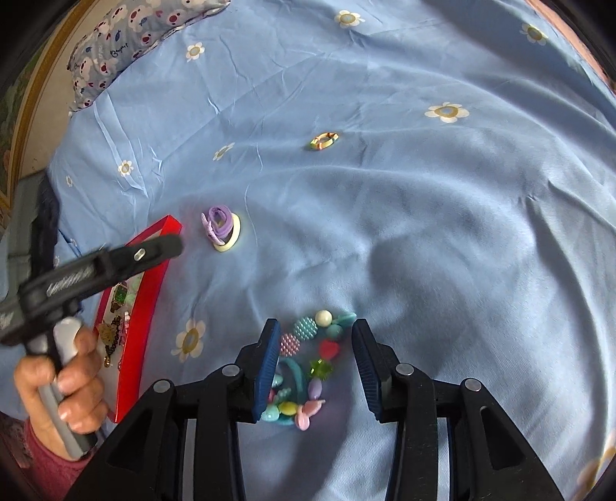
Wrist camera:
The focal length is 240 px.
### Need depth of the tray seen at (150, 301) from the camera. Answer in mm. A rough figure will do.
235

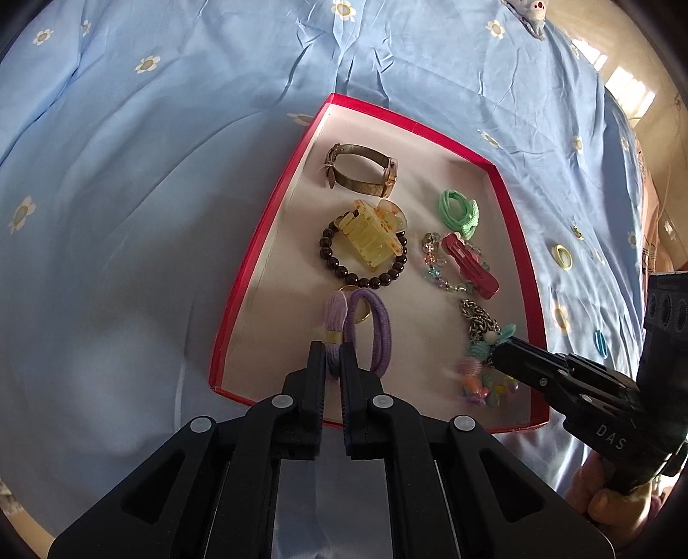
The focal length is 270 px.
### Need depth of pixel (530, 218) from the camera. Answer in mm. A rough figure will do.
263

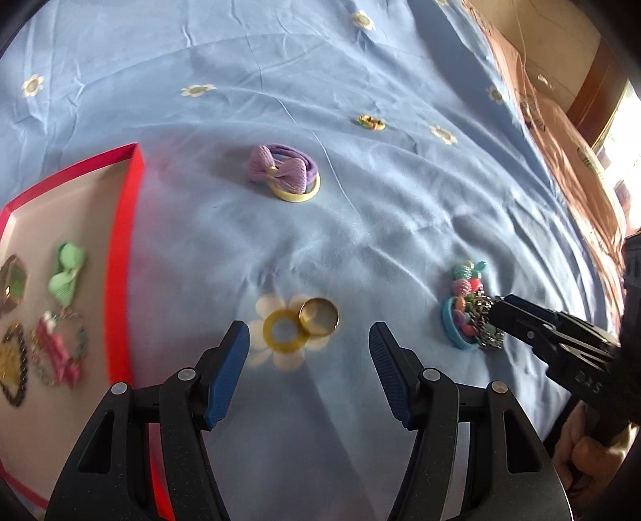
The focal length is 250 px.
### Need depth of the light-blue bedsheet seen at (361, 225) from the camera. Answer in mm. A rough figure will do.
170

